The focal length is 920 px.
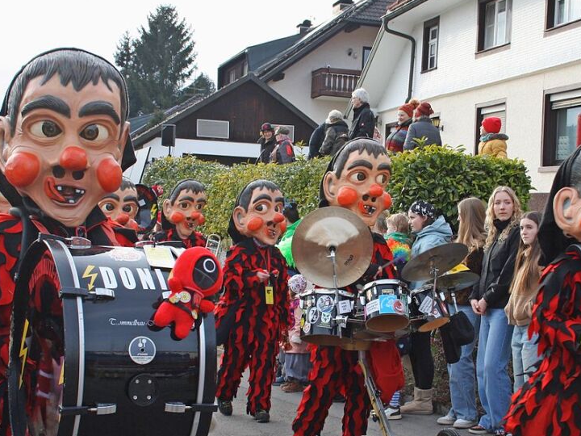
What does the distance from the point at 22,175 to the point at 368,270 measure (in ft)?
10.2

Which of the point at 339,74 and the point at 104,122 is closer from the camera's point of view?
the point at 104,122

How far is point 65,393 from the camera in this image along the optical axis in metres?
2.84

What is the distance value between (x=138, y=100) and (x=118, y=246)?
208 feet

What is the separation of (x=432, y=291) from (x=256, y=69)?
127 ft

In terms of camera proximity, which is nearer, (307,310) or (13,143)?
(13,143)

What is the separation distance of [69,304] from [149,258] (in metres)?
0.36

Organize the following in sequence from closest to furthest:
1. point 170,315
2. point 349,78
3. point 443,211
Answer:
point 170,315 → point 443,211 → point 349,78

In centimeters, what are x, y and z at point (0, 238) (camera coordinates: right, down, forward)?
(-116, 8, 367)

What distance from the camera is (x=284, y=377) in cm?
1021

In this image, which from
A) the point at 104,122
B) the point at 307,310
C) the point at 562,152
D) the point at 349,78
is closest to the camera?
the point at 104,122

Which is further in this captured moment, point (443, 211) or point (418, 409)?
point (443, 211)

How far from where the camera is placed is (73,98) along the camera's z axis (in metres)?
3.59

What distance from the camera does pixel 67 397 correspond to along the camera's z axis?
284 cm

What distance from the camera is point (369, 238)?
235 inches

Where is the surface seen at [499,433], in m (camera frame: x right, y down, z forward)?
(1.69, 1.74, 7.35)

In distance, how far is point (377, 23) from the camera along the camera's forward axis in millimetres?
36907

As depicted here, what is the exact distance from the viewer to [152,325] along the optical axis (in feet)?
9.73

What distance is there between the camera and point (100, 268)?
305 centimetres

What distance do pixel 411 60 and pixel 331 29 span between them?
1309 centimetres

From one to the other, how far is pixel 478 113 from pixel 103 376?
18.3 meters

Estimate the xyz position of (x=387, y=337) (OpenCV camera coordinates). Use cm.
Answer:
(63, 77, 593)

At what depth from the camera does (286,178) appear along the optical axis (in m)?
13.2
